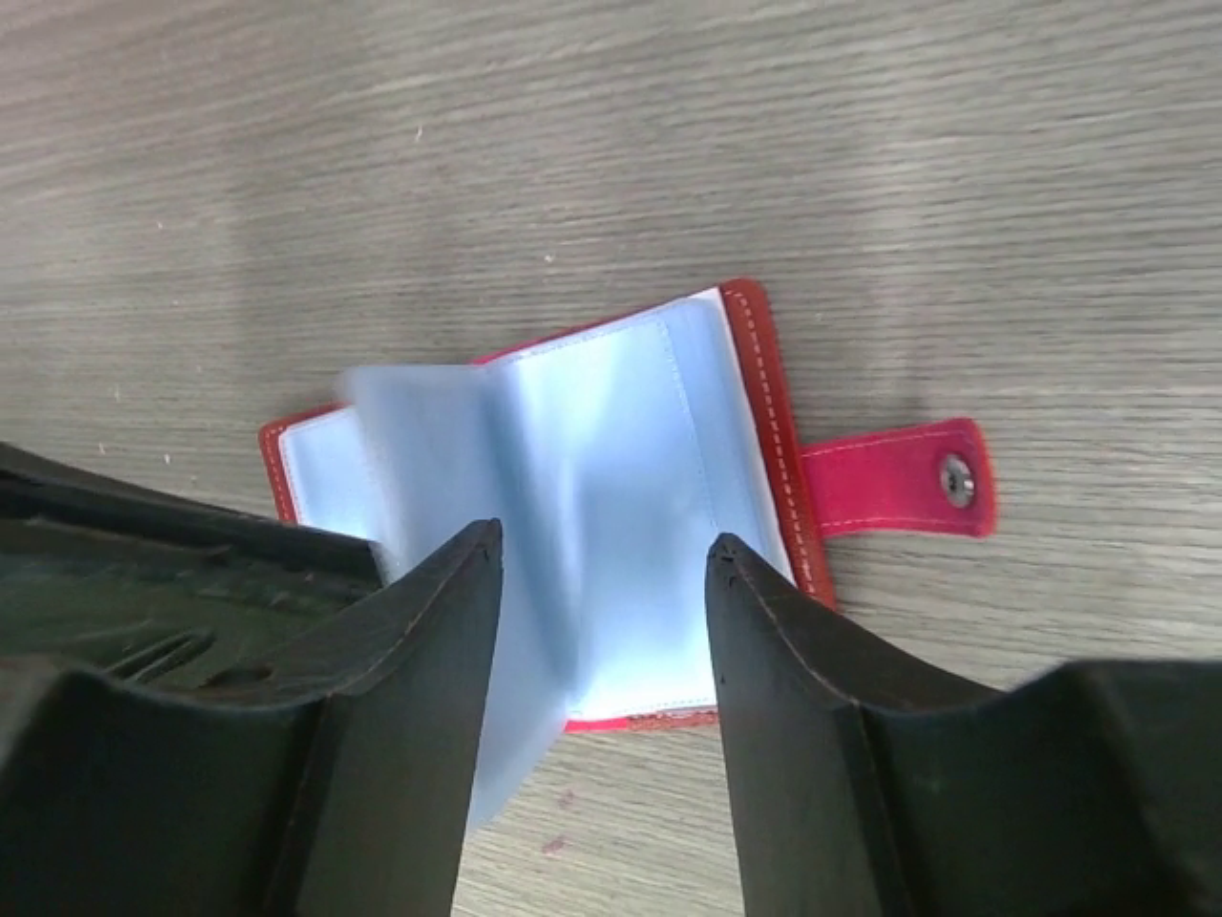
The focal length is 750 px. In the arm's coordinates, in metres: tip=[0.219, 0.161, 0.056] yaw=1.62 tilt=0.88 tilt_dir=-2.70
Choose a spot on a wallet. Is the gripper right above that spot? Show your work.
Wallet: pixel (621, 440)
Going straight down, the gripper lands at: (660, 522)
Offset right in the picture ≈ -0.010 m
Offset up in the picture ≈ 0.020 m
Picture right, in the arm's axes = (cos(yaw), sin(yaw)) = (cos(1.62), sin(1.62)) = (-0.049, 0.999)
Picture up, in the arm's axes = (-sin(yaw), cos(yaw)) = (-0.999, -0.049)
Move = offset right * picture right + offset up * picture up = -0.010 * (-0.049, 0.999) + 0.020 * (-0.999, -0.049) = (-0.019, -0.011) m
New position = tip + move = (0.219, 0.161) + (-0.019, -0.011) = (0.200, 0.150) m
Length of the move = sqrt((-0.019)^2 + (-0.011)^2) = 0.022 m
Lined up (within 0.02 m)? 0.022 >= 0.02, so no
